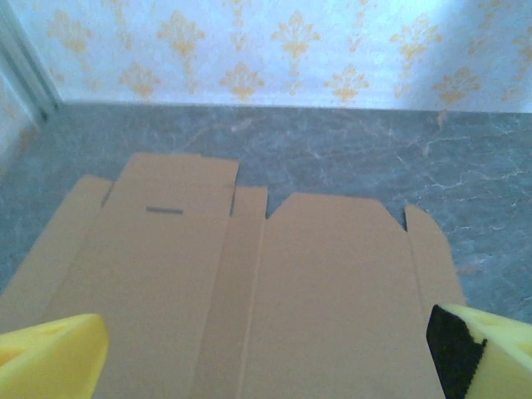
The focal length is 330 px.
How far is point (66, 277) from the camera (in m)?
0.302
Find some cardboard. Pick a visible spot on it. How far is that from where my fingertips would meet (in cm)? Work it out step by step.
Where the fingertips would meet: at (266, 321), depth ≈ 9.4 cm
Cardboard: at (222, 301), depth ≈ 28.4 cm
Ahead = object depth − fingertip depth = 28.4 − 9.4 = 19.0 cm
Right of the fingertips ≈ -3.6 cm
Down from the fingertips ≈ 5.3 cm
Straight-line distance = √(ahead² + right² + down²) = √(19.0² + (-3.6)² + 5.3²) = 20.1 cm
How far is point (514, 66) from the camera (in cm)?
40.5
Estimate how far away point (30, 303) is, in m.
0.286
